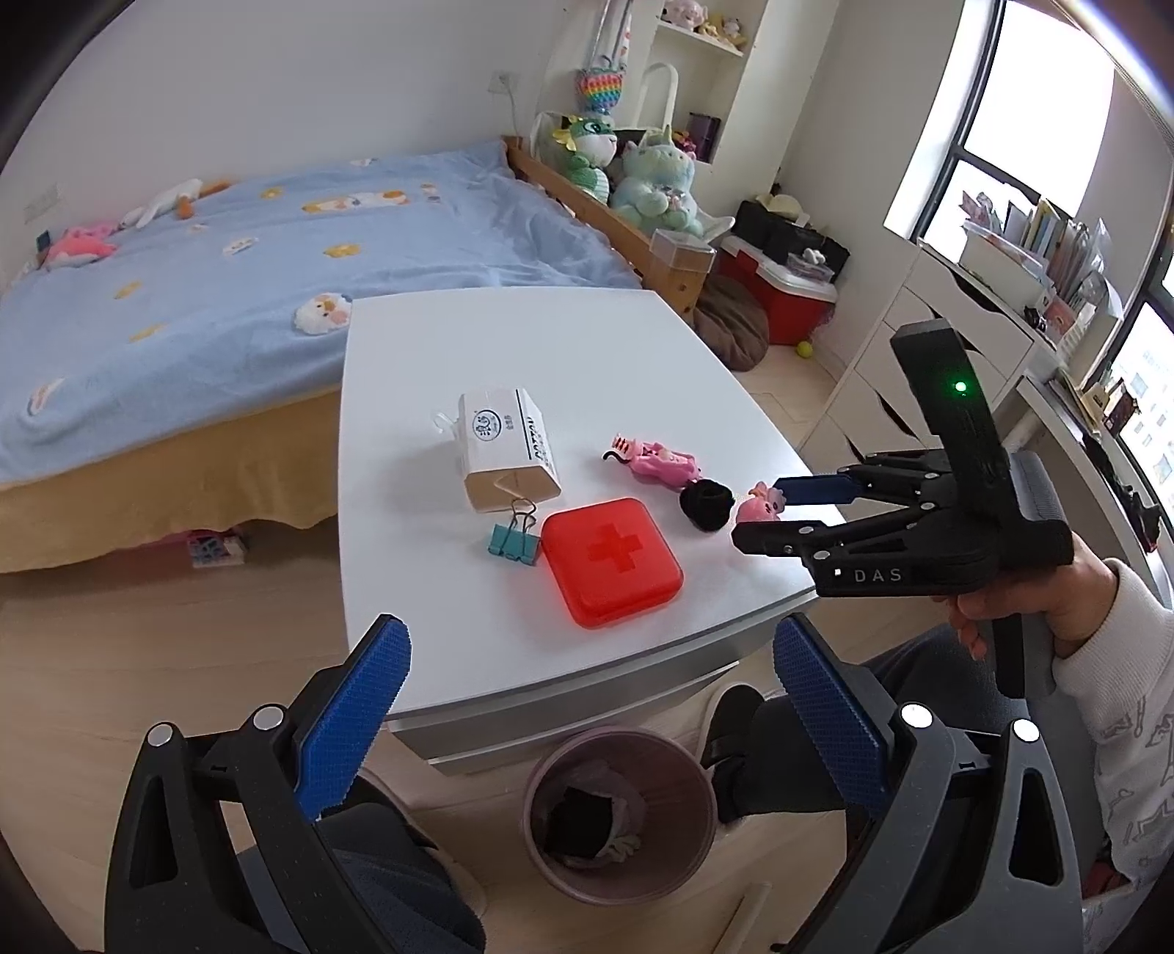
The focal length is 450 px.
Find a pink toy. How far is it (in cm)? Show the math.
Location: (654, 461)
Edges: (611, 446), (699, 478)
Size in the image = √((699 - 611)² + (478 - 446)²) = 94 px
Real size ≈ 6.0 cm
Depth = focal length · real size / size in the image = 450 · 6.0 / 94 = 28.7 cm
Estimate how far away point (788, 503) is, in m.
0.27
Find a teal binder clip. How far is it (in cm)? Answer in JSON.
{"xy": [511, 541], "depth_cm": 23.5}
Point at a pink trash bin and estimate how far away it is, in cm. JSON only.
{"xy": [679, 829], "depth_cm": 43.3}
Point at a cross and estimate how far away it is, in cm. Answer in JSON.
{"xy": [617, 548], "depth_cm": 23.1}
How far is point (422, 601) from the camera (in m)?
0.21
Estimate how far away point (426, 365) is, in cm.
32.6
